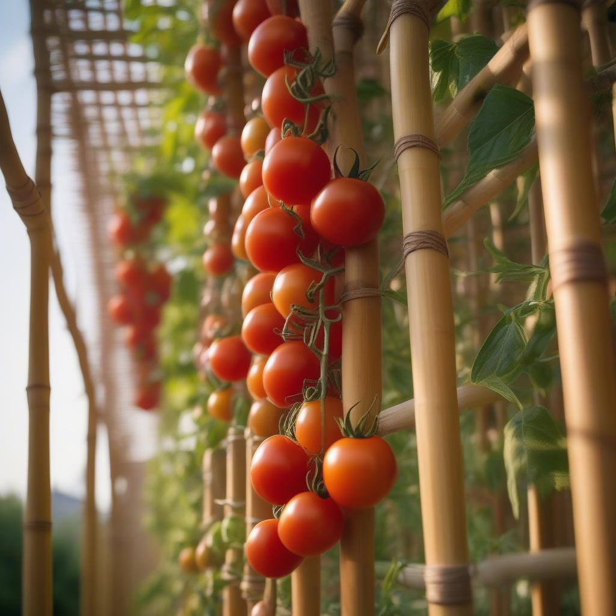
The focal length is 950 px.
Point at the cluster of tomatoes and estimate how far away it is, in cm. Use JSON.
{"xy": [138, 293], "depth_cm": 135.7}
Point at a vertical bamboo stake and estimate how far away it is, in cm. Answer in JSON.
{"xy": [428, 322], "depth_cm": 49.4}
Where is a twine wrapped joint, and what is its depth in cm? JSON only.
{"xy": [578, 263], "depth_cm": 43.6}
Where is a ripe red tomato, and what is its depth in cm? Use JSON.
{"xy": [277, 240], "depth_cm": 57.0}
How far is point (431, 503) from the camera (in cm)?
47.4
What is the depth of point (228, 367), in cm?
75.1
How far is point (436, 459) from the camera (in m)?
0.477
